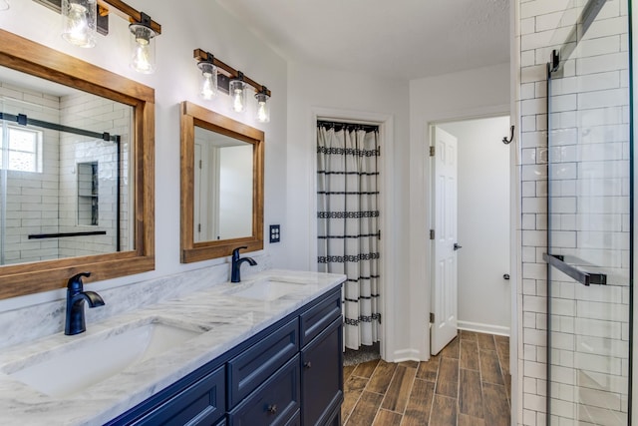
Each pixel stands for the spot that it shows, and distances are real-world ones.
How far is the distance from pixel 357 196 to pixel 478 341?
186 cm

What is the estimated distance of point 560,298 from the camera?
4.38 ft

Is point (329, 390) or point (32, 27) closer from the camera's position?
point (32, 27)

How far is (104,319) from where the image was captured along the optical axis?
112 cm

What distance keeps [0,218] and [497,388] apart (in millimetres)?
2844

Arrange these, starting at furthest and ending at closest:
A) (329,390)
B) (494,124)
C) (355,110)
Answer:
(494,124)
(355,110)
(329,390)

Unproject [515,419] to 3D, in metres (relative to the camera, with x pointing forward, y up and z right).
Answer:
(1.48, -0.94, 0.90)

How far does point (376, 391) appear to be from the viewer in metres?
2.27

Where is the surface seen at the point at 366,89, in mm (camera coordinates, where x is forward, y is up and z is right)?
(2646, 1004, 385)

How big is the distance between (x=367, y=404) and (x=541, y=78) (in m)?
2.07

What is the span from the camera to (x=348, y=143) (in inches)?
108

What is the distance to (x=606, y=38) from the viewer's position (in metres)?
1.09

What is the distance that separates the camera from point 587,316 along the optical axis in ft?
4.05

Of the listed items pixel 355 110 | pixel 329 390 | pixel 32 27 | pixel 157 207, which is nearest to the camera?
pixel 32 27

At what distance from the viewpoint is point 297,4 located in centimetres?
174

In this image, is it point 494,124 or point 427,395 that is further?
point 494,124

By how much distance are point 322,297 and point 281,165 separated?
1.09 meters

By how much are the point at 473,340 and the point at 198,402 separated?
2.99 m

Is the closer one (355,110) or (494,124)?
(355,110)

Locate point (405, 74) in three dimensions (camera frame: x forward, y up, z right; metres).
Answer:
(2.63, 1.12, 0.70)

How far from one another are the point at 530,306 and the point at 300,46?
2.01 metres

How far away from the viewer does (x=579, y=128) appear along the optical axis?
1.27 m

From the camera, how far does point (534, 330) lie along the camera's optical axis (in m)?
1.42
